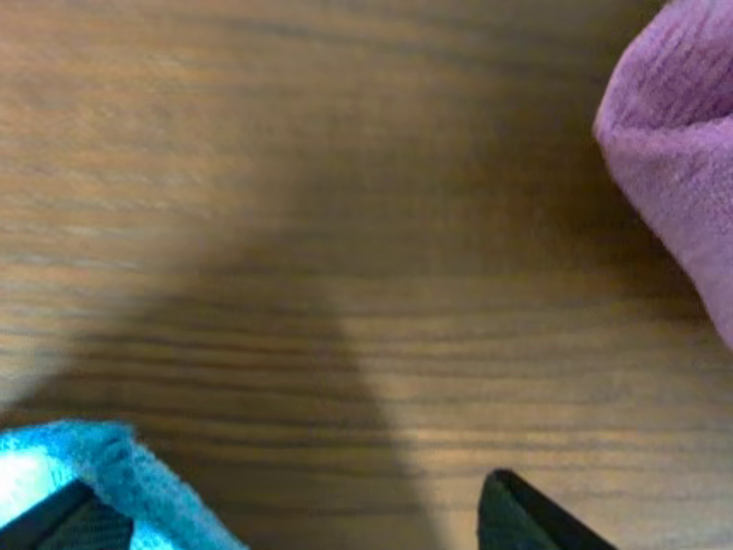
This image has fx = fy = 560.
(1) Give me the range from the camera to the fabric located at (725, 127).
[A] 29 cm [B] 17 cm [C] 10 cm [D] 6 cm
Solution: C
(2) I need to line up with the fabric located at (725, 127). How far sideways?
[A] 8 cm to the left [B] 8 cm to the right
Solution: B
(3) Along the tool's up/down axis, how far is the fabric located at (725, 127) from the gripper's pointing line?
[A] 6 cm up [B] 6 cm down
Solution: A
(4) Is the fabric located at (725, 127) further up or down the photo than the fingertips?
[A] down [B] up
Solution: B
